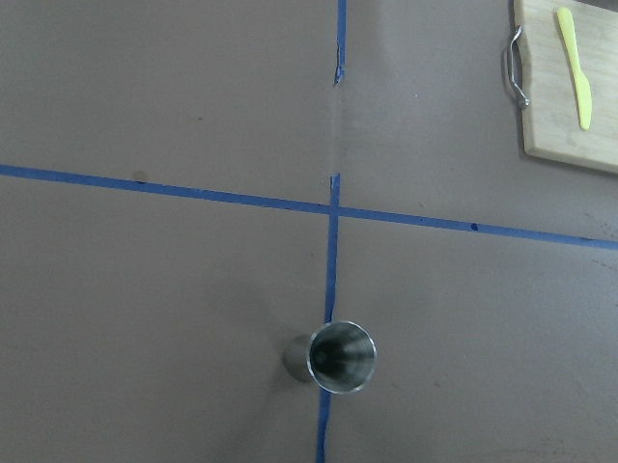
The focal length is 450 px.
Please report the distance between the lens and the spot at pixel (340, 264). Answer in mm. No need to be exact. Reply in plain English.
About 446mm.
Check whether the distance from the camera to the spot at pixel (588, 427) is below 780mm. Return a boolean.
True
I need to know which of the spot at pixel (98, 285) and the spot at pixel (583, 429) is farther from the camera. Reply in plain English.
The spot at pixel (583, 429) is farther.
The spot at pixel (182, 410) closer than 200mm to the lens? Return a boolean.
False
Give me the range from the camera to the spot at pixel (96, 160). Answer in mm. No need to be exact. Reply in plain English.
Around 421mm.
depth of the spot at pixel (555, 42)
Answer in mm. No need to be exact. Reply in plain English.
The spot at pixel (555, 42) sits about 568mm away.
